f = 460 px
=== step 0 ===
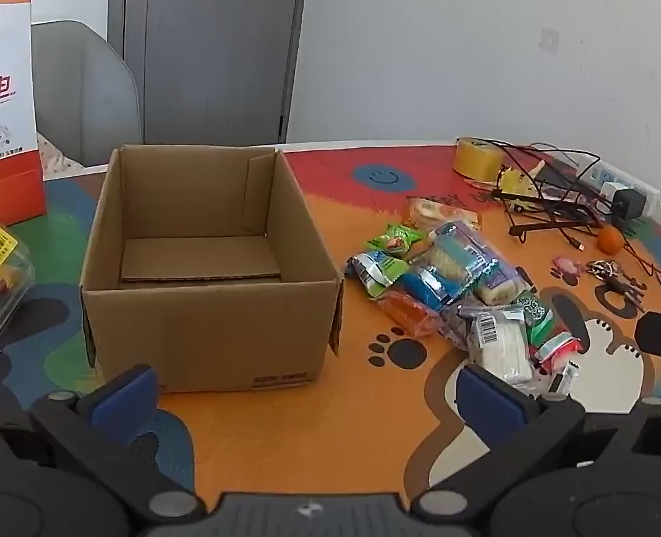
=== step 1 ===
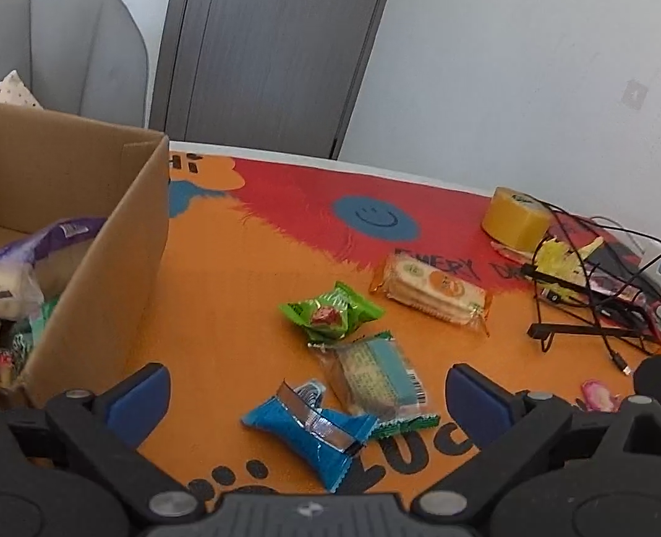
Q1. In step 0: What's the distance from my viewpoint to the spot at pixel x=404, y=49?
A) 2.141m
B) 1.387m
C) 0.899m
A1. B

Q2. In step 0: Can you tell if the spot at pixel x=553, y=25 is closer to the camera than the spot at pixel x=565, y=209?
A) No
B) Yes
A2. A

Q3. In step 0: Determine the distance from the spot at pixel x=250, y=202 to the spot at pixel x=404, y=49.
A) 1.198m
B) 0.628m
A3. A

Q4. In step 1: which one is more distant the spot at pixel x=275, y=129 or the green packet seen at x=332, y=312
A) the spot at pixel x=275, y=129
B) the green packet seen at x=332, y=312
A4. A

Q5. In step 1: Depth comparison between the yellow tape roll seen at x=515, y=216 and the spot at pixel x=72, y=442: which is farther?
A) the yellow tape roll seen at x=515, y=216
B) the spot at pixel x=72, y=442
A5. A

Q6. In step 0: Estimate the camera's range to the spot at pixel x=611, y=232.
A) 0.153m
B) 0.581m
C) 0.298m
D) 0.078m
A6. B

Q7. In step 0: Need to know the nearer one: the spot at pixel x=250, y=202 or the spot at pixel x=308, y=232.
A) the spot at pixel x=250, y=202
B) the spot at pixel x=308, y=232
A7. B

